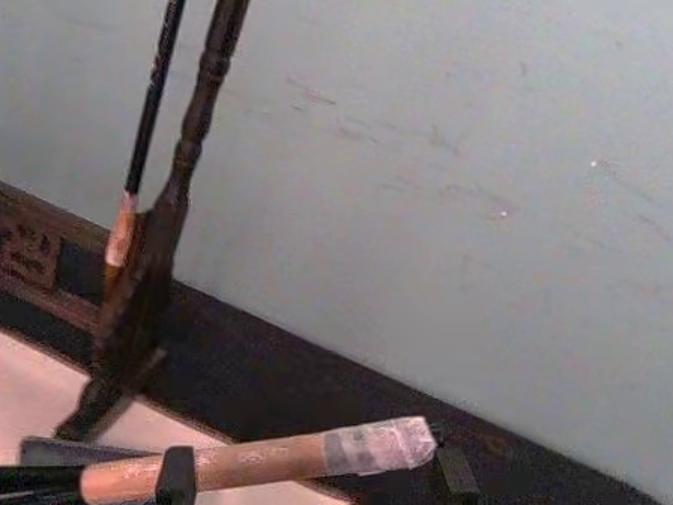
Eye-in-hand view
Question: Let me know the depth of pixel (621, 26). Answer in a sentence.
Answer: Along the camera's viewing axis, pixel (621, 26) is 38.0 centimeters out.

Question: Relative to the camera, is pixel (24, 50) nearer than pixel (532, 45)? Return a boolean.
Answer: False

Question: How far from the camera would you say pixel (631, 274) is? Answer in a sentence.
Answer: Judging by eye, pixel (631, 274) is 42.4 centimeters from the camera.

